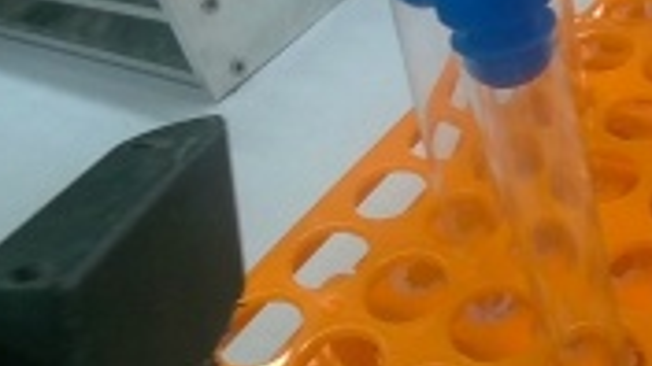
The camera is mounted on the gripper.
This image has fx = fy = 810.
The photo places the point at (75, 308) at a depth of 7.2 cm.
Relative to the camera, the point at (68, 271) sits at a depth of 7.3 cm.
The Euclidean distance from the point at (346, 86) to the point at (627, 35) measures 14.1 cm.
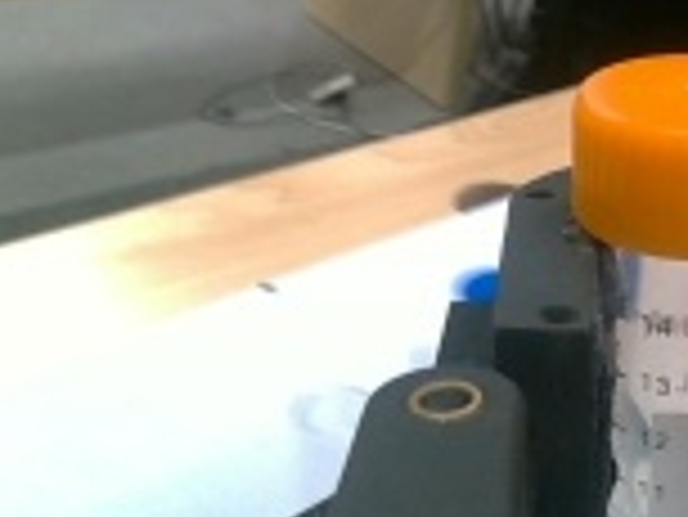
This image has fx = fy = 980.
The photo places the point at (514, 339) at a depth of 7.8 cm.
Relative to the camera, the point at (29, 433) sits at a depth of 33.6 cm.
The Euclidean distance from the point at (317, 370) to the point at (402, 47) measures 176.9 cm.
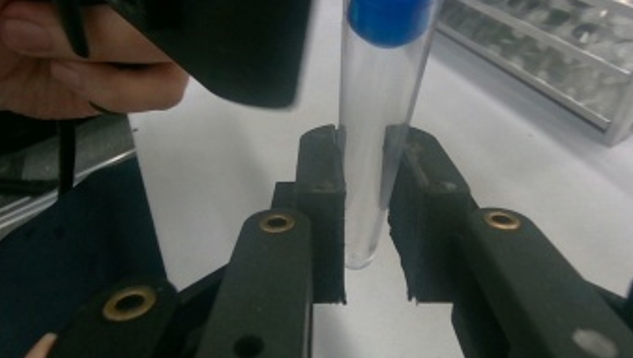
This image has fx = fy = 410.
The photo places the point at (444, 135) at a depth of 23.8 cm.
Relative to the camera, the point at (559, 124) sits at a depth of 22.6 cm.
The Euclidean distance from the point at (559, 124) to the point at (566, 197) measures 5.2 cm.
